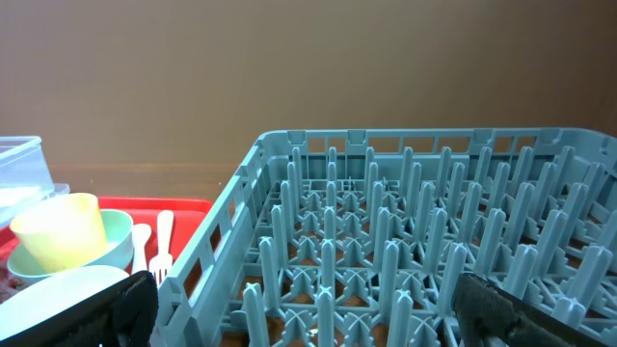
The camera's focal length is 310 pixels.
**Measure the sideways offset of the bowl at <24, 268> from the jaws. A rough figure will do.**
29 centimeters left.

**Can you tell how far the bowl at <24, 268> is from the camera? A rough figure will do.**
32 centimeters.

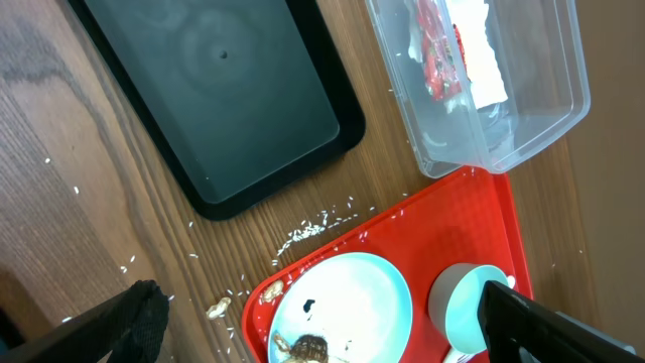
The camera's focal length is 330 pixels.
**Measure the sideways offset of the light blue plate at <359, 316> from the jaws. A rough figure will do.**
4 centimeters right.

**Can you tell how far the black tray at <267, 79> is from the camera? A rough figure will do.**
33 centimeters.

